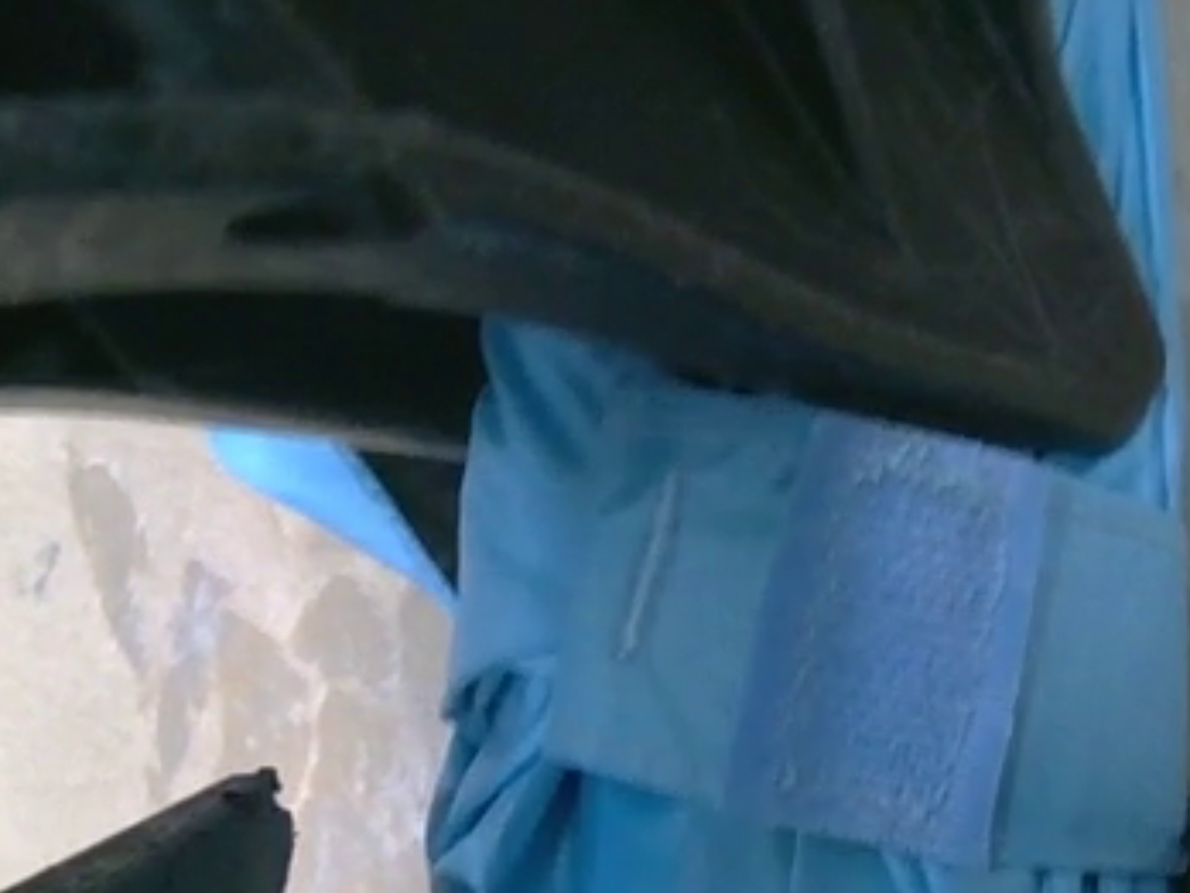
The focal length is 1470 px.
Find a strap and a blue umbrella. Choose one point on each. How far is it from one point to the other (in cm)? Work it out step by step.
Strap: pixel (873, 648), depth ≈ 10.6 cm
Blue umbrella: pixel (805, 826), depth ≈ 10.5 cm
Gap in the image plane ≈ 1.4 cm
Depth gap = 10.6 - 10.5 = 0.1 cm
Total distance = sqrt(gap in the image plane^2 + depth gap^2) = sqrt(1.4^2 + 0.1^2) = 1.4 cm
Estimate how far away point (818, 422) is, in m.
0.105
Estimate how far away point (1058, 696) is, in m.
0.112
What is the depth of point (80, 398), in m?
0.111
